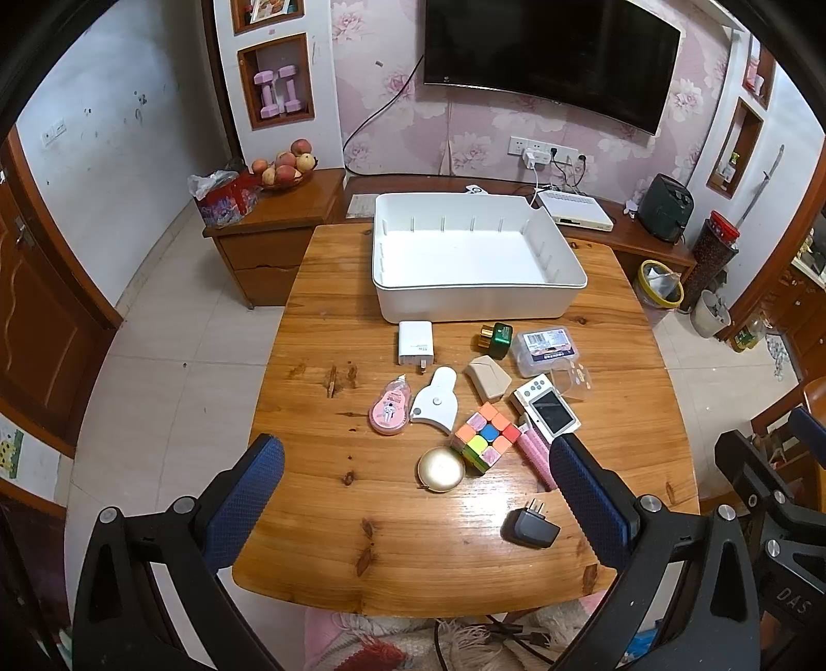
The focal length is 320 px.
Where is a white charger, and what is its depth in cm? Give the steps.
Pixel: (414, 342)
Edges: (415, 321), (415, 366)
Apparent size = 366 - 321 = 45 px
True size ≈ 6.1 cm
Depth = focal length · true size / apparent size = 320 · 6.1 / 45 = 43.4 cm
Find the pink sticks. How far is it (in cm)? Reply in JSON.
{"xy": [537, 454], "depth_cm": 33.4}
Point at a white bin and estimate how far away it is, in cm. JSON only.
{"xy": [475, 305], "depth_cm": 42.8}
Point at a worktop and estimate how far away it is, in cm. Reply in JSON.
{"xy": [320, 511], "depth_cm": 31.4}
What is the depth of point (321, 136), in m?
1.026
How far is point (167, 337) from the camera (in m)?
1.235
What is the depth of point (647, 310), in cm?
111.0
